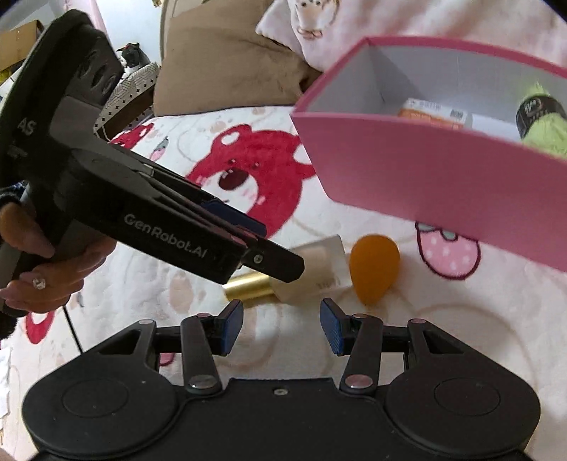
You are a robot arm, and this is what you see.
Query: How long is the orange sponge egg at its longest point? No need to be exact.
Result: My estimate is 52 millimetres.
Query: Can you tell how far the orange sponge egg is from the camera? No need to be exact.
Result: The camera is 183 millimetres from the orange sponge egg.
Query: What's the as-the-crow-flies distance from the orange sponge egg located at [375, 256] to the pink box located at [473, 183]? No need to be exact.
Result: Best guess: 91 millimetres.
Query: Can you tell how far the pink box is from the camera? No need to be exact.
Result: 140 millimetres.
